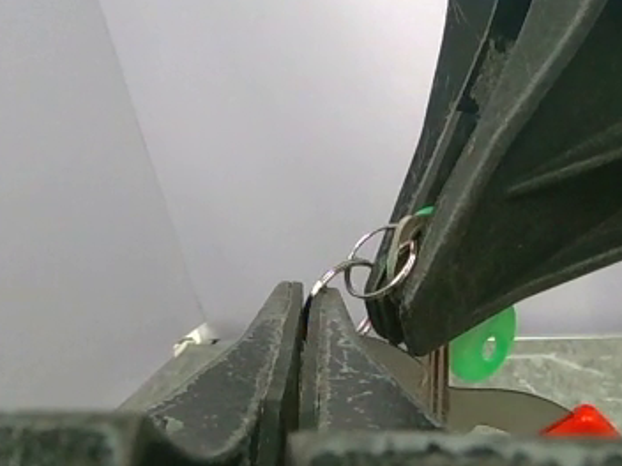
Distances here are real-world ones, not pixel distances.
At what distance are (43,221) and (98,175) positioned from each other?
0.332 ft

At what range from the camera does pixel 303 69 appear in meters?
0.802

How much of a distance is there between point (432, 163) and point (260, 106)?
71.9 centimetres

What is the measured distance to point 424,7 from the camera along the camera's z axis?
0.721 metres

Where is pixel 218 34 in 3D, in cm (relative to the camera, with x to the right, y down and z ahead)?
(-11.0, -23.7, 82.5)

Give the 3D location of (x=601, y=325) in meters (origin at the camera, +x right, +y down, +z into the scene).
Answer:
(0.339, 0.108, 0.791)

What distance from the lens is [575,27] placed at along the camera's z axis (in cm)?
12.8

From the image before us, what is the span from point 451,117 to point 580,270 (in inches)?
1.76

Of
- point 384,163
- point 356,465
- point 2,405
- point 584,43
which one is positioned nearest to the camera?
point 356,465

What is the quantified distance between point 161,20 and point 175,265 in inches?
13.14

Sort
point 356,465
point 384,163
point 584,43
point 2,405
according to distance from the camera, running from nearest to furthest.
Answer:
point 356,465 → point 584,43 → point 2,405 → point 384,163

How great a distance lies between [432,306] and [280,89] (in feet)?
2.344

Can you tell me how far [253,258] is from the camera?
3.094 ft

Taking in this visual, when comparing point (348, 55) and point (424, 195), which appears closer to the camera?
point (424, 195)

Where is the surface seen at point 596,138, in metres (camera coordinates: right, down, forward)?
(0.062, -0.021, 0.147)

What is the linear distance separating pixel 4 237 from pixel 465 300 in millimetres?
692

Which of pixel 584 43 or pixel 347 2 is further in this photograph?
pixel 347 2

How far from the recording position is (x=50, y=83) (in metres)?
0.796

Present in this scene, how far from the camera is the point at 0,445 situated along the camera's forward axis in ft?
0.103

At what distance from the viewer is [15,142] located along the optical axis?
753 millimetres

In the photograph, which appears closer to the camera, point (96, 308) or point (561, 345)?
point (561, 345)

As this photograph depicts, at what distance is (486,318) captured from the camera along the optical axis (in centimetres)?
15.0

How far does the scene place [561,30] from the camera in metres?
0.130
